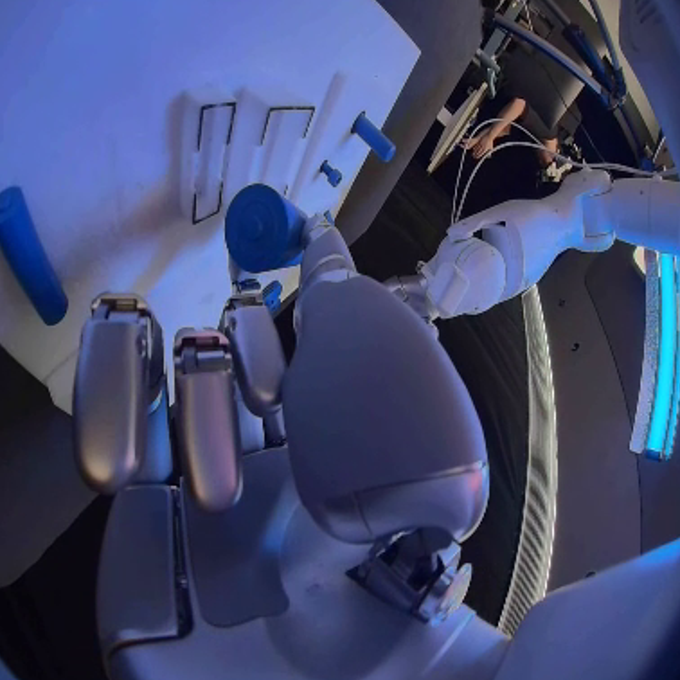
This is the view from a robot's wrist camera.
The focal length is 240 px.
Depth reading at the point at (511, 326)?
2146 mm.
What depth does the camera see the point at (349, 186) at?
330 mm.
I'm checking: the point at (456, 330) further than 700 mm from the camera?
Yes.
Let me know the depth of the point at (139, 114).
52 mm.
